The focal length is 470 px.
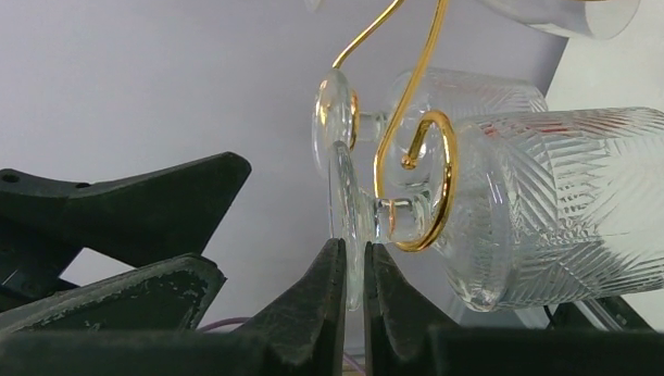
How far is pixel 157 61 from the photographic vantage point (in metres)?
0.494

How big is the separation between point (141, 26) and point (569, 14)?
0.388 meters

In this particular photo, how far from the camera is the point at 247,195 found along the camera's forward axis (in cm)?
59.1

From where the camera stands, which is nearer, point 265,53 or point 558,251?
point 558,251

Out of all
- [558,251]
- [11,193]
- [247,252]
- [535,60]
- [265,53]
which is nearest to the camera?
[558,251]

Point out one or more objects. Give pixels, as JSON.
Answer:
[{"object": "gold hook", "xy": [427, 175]}, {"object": "clear patterned wine glass", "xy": [569, 201]}]

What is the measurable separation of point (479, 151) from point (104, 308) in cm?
11.3

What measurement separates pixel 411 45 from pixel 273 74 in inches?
6.28

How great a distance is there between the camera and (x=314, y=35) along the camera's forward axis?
0.511 metres

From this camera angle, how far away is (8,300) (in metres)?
0.191

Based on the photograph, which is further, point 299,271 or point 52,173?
point 299,271

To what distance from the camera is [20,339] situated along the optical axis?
0.035m

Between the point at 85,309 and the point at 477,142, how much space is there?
0.390ft

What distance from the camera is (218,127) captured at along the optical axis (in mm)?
543

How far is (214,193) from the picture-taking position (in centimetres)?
22.0

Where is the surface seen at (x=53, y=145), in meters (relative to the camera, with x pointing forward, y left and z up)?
(0.516, 0.293, 0.046)

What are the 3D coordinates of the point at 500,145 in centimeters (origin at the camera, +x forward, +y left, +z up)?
(13.0, -4.8, 1.2)

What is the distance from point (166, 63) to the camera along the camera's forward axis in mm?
496
